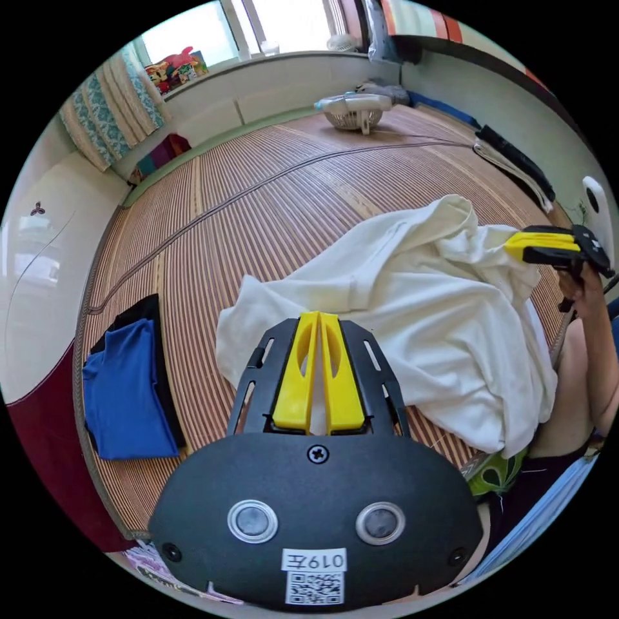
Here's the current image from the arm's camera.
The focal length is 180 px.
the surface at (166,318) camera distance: 33.7 cm
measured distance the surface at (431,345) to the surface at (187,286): 48.7 cm
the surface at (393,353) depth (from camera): 22.6 cm
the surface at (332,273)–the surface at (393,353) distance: 14.6 cm
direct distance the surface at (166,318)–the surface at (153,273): 19.6 cm
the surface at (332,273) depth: 27.0 cm
